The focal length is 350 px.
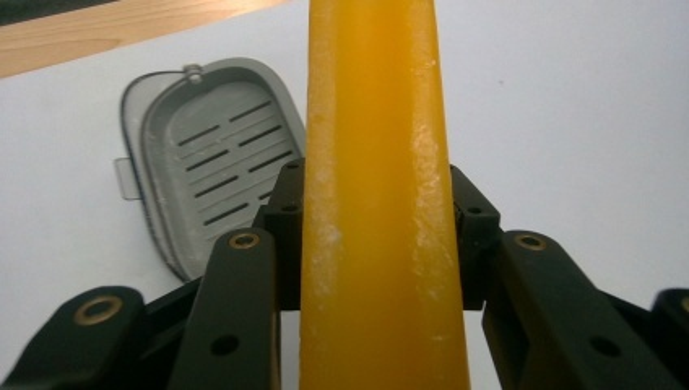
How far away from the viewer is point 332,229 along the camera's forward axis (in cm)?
7.4

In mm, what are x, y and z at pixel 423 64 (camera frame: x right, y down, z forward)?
(19, -31, 84)

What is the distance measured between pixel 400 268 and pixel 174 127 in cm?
17.1

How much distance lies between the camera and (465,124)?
255mm

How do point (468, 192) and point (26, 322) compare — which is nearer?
point (468, 192)

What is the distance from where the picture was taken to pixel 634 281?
0.23 m

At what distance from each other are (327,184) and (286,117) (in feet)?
0.37

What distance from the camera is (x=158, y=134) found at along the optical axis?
190 millimetres

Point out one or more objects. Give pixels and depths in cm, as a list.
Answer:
- grey dish (202, 153): 19.0 cm
- orange bar (377, 202): 7.5 cm

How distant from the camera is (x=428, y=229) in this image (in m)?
0.07

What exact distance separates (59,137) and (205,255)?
0.415 ft

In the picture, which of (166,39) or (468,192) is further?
(166,39)

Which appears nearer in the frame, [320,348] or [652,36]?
[320,348]

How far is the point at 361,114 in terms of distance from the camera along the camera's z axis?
80mm

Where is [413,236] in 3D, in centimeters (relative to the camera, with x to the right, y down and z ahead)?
(1.5, 0.9, 7.3)

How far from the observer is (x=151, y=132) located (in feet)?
0.61

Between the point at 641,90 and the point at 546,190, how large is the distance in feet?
0.46

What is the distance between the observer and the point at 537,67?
283mm
